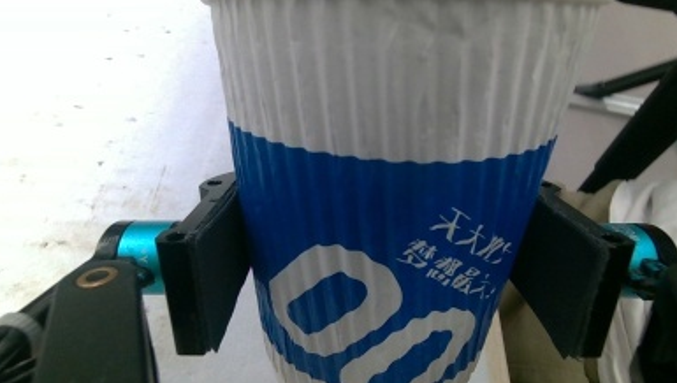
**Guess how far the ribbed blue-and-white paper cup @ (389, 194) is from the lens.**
Maybe 2.4 in.

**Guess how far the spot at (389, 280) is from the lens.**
Maybe 2.7 in.

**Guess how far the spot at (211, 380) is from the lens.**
Maybe 6.1 in.

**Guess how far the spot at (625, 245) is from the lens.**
Maybe 2.7 in.

